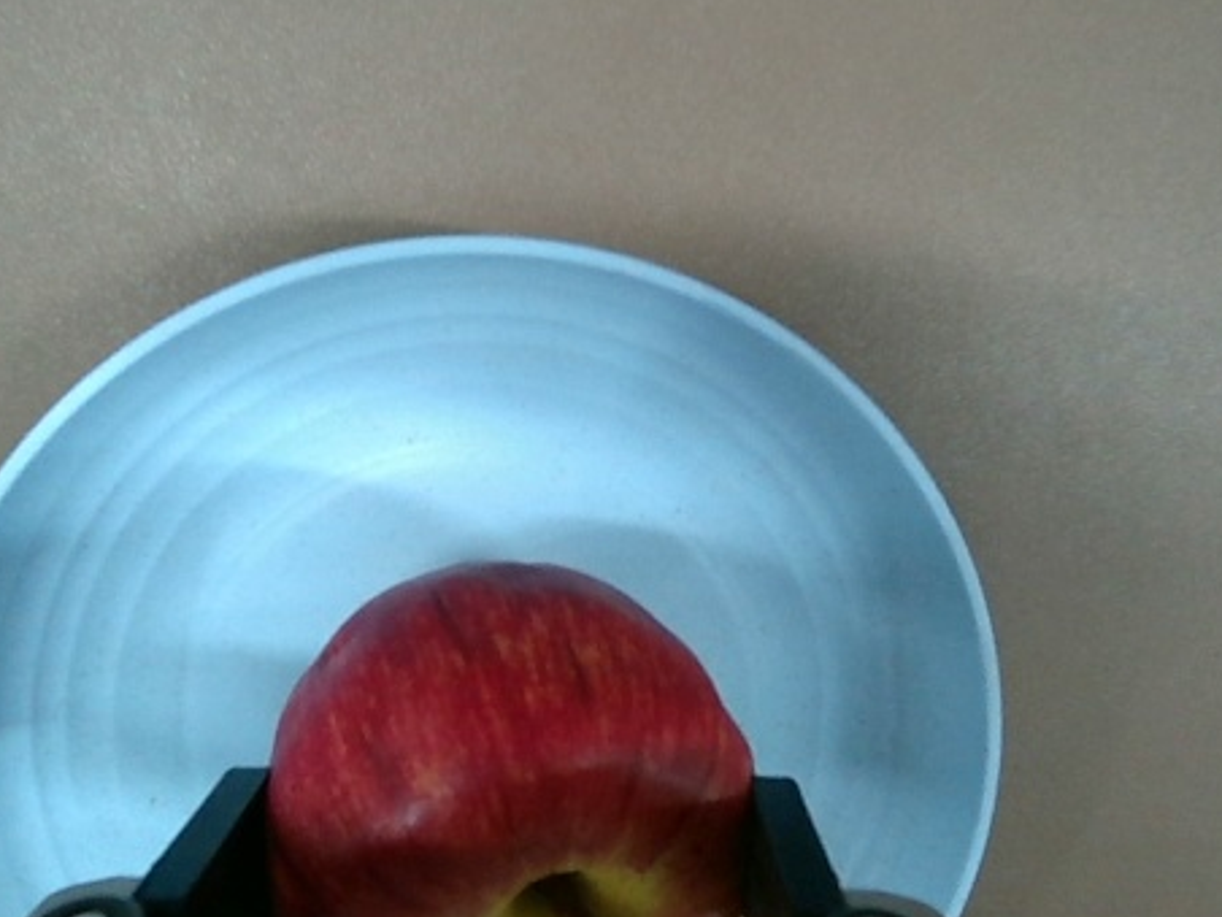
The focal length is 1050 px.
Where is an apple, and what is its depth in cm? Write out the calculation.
Pixel: (509, 858)
Edges: (269, 812), (740, 850)
Size in the image = √((740 - 269)² + (850 - 812)²) = 473 px
Physical size ≈ 6.3 cm
Distance from the camera = focal length · physical size / size in the image = 1050 · 6.3 / 473 = 14.0 cm
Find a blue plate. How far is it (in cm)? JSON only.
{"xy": [112, 534], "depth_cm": 19.0}
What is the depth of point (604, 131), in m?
0.197
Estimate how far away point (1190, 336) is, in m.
0.218
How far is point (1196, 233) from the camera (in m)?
0.213
